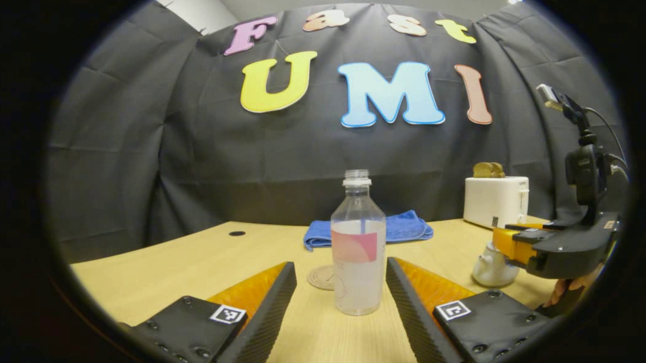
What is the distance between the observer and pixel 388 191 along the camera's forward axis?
0.637 m

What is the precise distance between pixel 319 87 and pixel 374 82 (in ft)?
0.675

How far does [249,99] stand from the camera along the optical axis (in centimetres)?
65.9

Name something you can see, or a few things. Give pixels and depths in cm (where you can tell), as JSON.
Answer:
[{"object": "round coaster", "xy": [322, 277], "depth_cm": 32.3}, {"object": "wooden table", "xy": [187, 260], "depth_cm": 36.6}, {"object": "teapot", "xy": [492, 267]}]

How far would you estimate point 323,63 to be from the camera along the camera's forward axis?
63.2cm

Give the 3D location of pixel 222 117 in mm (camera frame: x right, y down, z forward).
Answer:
(-409, -289, 680)

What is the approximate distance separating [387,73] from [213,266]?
875 millimetres

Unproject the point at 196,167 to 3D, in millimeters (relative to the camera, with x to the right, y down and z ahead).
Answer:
(-544, -63, 709)

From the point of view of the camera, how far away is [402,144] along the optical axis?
0.611 m

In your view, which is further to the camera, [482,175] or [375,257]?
[482,175]

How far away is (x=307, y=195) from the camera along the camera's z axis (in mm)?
674

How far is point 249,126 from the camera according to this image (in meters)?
0.674

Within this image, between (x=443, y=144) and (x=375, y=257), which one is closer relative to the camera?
(x=375, y=257)

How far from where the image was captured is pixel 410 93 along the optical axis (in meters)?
0.590

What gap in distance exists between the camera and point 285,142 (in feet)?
2.178

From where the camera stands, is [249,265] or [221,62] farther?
[221,62]

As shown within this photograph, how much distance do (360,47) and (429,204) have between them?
751 millimetres

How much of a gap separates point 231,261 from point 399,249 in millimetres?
409
